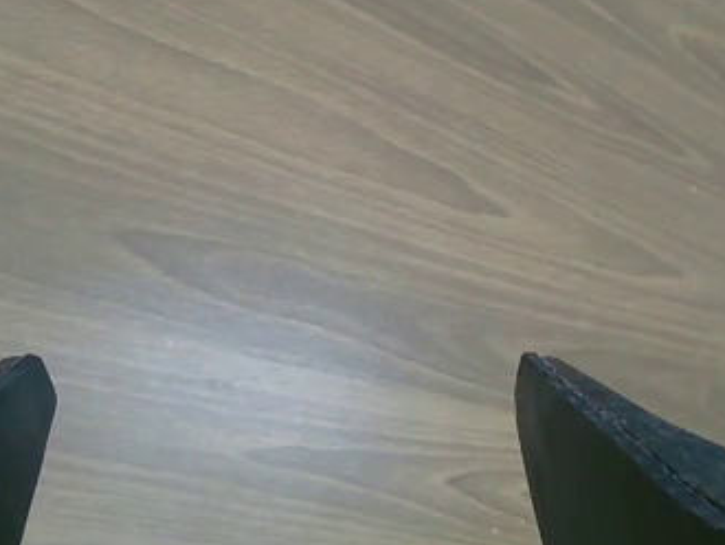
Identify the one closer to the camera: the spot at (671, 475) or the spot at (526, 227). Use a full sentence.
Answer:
Comparing the spot at (671, 475) and the spot at (526, 227), the smaller distance from the camera belongs to the spot at (671, 475).
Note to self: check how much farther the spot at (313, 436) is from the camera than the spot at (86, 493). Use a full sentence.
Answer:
The difference in camera distance, the spot at (313, 436) minus the spot at (86, 493), is 53mm.
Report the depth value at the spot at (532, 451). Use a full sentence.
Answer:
Relative to the camera, the spot at (532, 451) sits at a depth of 150mm.
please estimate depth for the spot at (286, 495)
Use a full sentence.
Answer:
The distance between the camera and the spot at (286, 495) comes out to 329mm.
